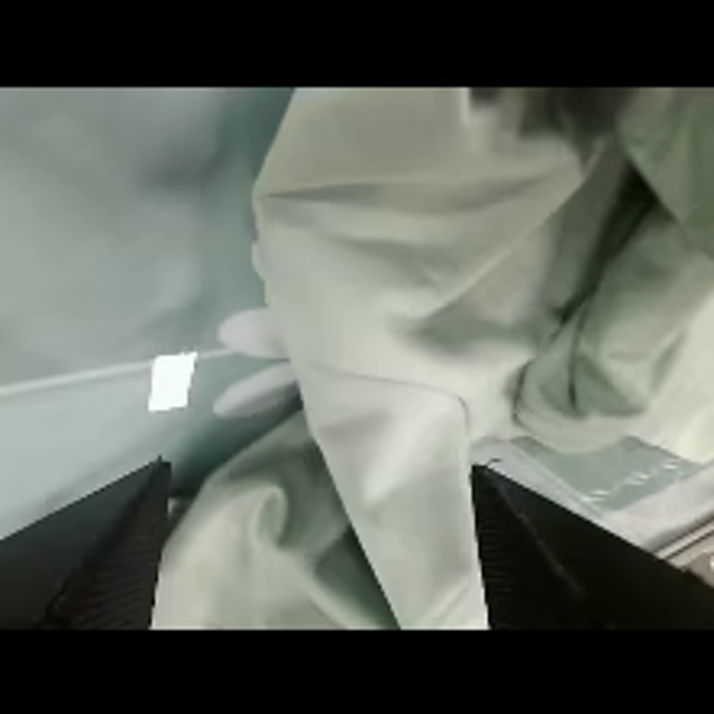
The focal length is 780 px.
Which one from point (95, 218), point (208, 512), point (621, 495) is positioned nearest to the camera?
point (95, 218)

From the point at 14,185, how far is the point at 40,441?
0.06 metres

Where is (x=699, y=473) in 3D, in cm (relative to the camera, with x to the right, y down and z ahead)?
(19.6, 6.7, 45.0)

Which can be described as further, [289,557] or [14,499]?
[289,557]

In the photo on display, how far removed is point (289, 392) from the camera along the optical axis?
0.22 metres

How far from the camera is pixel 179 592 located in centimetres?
22.3

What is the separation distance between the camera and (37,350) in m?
0.16

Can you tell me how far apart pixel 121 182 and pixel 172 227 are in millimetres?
17

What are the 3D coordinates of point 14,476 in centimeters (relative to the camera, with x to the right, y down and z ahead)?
(-7.8, 2.7, 17.4)

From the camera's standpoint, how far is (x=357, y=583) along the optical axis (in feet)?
0.87

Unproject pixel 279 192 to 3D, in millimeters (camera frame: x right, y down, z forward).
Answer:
(-17, -36, 172)

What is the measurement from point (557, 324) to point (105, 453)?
5.79 inches

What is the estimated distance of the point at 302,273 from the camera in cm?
18.4

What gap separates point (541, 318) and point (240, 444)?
0.10m

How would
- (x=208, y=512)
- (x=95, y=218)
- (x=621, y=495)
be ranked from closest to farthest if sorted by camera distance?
(x=95, y=218) < (x=208, y=512) < (x=621, y=495)

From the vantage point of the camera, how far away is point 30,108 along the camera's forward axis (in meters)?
0.14

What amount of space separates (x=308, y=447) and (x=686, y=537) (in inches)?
13.90

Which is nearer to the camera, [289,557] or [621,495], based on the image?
[289,557]

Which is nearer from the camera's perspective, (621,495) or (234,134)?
(234,134)

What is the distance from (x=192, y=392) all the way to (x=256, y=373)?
0.062ft

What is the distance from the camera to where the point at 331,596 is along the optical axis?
0.26 meters

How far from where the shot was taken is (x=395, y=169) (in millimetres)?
179

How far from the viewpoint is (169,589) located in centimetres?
21.9
